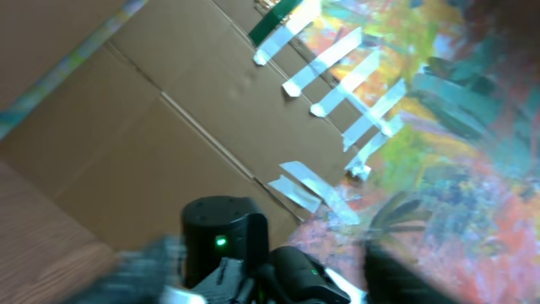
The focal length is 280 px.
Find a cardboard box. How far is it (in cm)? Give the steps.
Position in the image: (170, 126)
Edges: (99, 235), (272, 62)
Size in the image = √((272 − 99)² + (235 − 62)²) = 245 px
True size ≈ 74.4 cm
Depth = focal length × true size ÷ size in the image = 280 × 74.4 ÷ 245 = 85.0 cm
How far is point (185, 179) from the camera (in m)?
0.842
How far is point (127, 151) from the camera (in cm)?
81.3
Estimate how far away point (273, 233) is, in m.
0.895
